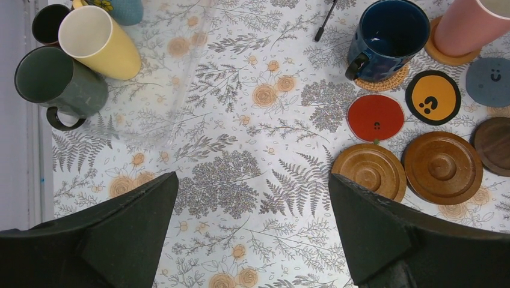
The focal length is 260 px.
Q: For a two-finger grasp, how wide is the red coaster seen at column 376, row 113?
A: 8.7 cm
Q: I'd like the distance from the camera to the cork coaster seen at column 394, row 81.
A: 41.2 cm
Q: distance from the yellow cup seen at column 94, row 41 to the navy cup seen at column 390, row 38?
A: 46.2 cm
